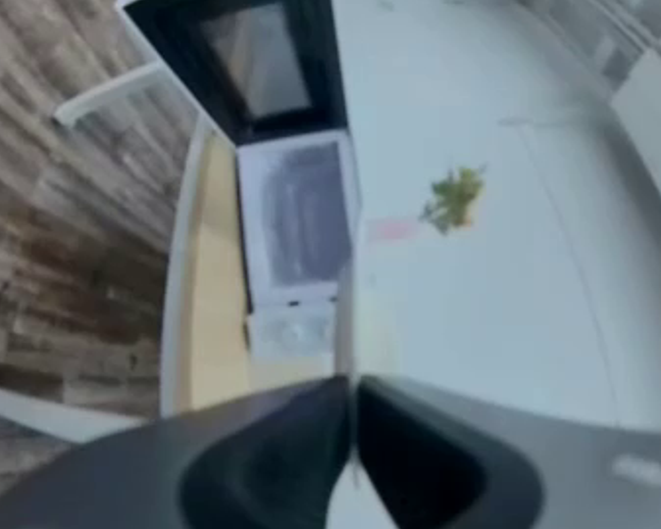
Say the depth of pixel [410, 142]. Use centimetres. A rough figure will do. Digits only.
161
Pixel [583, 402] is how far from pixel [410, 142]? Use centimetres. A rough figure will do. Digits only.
168
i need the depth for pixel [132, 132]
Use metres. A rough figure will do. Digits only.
1.12
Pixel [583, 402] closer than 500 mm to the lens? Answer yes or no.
no
